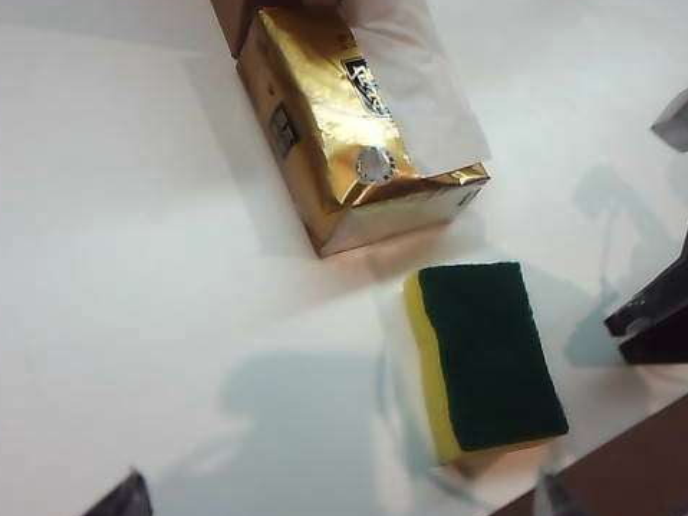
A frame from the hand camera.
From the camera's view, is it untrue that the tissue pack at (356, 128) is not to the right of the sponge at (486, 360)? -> No.
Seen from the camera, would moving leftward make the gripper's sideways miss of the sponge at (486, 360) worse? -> Yes.
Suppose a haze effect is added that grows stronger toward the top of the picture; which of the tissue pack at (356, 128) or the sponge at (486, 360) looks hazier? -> The tissue pack.
